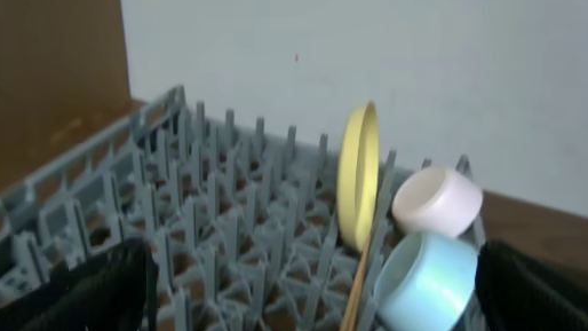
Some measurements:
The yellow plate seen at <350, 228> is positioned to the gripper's right.
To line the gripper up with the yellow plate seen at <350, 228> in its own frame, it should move 1.8 inches right and 8.1 inches down.
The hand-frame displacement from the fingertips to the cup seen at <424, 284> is 4.0 inches right, 7.5 inches down and 6.3 inches forward.
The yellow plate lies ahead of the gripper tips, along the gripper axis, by 9.8 inches.
